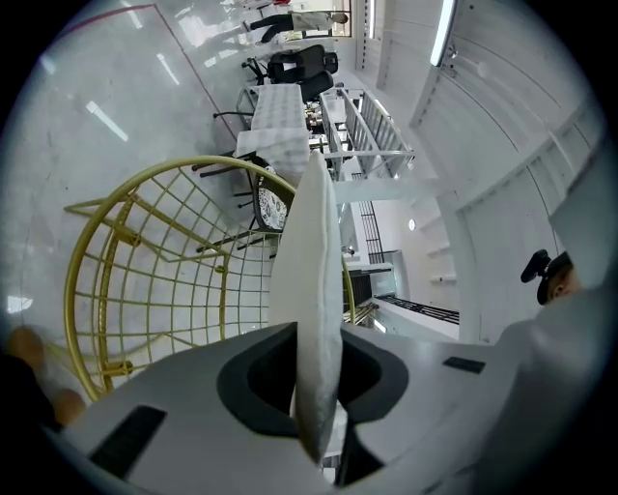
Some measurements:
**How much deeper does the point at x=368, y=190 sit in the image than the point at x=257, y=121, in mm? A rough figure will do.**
About 1140 millimeters.

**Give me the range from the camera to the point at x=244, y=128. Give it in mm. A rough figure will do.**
About 1115 millimeters.

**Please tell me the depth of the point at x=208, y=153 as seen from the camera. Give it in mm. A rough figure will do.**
About 686 millimeters.

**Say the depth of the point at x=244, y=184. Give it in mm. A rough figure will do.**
About 1129 millimeters.

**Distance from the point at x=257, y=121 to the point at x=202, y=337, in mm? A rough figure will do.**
About 1059 millimeters.

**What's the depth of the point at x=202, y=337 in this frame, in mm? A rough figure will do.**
About 557 millimeters.

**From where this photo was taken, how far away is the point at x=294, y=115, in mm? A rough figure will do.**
About 501 millimeters.

